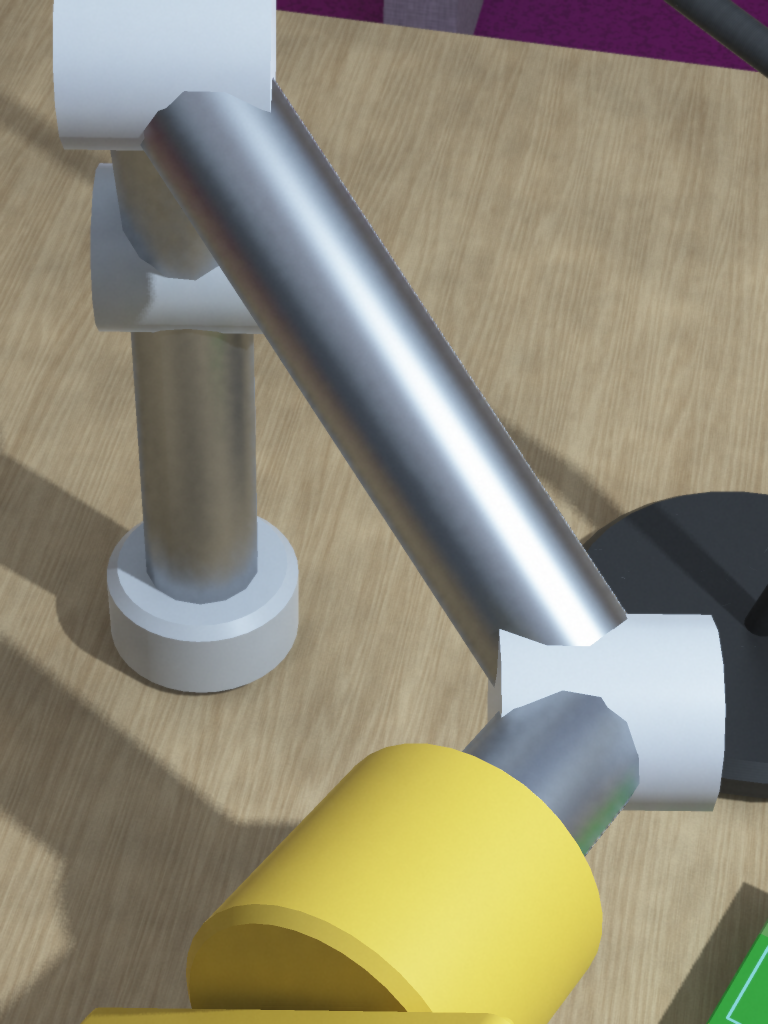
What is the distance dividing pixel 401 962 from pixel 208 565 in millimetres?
327

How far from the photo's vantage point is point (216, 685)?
817 mm

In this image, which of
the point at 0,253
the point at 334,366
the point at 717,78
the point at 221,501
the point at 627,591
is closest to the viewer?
the point at 334,366

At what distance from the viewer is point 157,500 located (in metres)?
0.779

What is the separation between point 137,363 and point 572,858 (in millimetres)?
282

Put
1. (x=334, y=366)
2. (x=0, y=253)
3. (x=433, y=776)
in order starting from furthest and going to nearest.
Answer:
(x=0, y=253), (x=334, y=366), (x=433, y=776)

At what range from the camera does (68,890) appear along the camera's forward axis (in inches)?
29.94

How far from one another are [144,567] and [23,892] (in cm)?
12.7

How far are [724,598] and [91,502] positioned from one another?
0.248 metres

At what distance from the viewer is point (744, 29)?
0.688 meters

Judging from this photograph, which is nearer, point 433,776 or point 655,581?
point 433,776

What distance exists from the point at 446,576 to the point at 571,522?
301 mm

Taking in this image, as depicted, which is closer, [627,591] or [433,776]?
[433,776]

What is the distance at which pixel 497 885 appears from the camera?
0.508 metres

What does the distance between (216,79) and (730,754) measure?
0.317 m

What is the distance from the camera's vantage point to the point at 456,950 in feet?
1.617

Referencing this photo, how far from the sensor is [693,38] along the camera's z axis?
270.5 cm

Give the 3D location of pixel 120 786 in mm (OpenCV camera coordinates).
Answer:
(-92, 95, 792)

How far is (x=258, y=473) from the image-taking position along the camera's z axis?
0.907 metres

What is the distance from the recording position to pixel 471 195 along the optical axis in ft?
3.422

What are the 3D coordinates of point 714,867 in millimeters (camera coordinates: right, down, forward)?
(112, 121, 774)

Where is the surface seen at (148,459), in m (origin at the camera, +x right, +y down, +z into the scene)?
(-0.079, -0.018, 0.768)

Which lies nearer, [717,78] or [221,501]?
[221,501]
